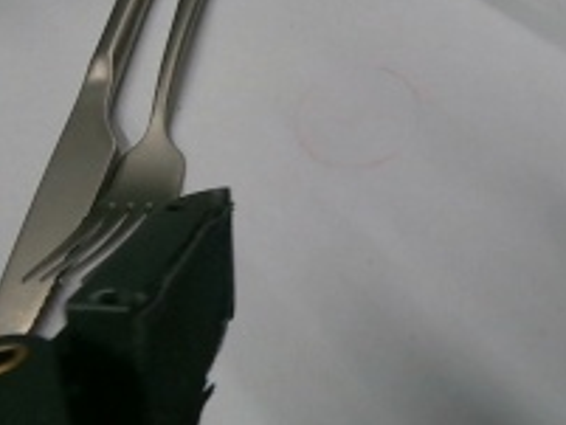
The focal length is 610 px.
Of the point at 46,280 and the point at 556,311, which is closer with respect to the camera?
the point at 556,311

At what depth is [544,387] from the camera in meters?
0.13

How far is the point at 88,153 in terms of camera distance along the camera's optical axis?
0.20 m

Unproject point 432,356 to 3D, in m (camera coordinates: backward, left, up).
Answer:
(-0.144, -0.036, -0.034)

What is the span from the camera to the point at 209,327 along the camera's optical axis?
0.09 metres

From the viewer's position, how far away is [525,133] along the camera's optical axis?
165 millimetres

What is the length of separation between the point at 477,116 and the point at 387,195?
0.04m

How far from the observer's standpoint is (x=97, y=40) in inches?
9.00

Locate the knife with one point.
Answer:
(74, 175)

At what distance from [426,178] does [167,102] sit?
89 mm

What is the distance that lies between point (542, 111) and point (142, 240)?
0.13 meters

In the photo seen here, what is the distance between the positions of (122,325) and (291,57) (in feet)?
0.48

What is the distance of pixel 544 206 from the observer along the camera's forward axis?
0.15 m

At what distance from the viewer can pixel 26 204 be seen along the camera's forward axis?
0.20 meters

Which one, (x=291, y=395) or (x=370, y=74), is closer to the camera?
(x=291, y=395)

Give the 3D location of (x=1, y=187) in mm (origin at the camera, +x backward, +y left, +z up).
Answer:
(-205, 87, 8)

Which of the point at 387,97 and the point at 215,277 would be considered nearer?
the point at 215,277

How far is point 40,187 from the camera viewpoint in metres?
0.20
